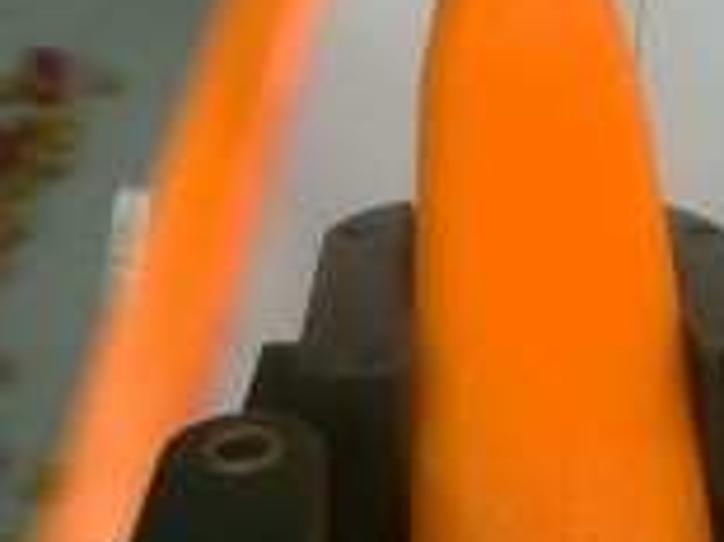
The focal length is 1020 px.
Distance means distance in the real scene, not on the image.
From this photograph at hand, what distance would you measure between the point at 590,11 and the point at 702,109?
7.1 centimetres

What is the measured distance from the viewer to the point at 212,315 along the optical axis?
0.162 m

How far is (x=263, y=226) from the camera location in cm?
17.4

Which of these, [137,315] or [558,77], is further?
[137,315]

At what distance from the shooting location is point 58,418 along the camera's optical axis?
0.161 meters

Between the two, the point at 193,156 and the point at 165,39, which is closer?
the point at 193,156

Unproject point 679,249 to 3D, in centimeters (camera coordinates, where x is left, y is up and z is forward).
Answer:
(-3.1, 0.2, 9.6)

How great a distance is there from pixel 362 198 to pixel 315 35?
0.039 metres

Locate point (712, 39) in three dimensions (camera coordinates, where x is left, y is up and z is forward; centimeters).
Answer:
(-6.5, 4.3, 18.1)

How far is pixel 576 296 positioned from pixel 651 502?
19mm

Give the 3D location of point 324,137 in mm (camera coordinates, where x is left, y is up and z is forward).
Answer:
(6, 24, 181)

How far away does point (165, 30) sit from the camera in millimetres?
199

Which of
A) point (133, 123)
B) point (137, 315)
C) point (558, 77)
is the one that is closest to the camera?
point (558, 77)

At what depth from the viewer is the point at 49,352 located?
6.59 inches

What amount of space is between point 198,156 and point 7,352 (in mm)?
44

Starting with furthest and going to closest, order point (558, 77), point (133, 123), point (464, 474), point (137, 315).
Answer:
point (133, 123) → point (137, 315) → point (558, 77) → point (464, 474)

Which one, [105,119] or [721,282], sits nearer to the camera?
[721,282]

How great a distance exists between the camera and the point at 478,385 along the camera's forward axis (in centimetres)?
8.2

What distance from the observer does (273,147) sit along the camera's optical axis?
180 millimetres

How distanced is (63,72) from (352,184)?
0.209ft

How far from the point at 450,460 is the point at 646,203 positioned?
1.25 inches

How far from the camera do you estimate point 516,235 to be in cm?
9.0

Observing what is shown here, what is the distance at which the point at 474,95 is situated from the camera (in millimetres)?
102
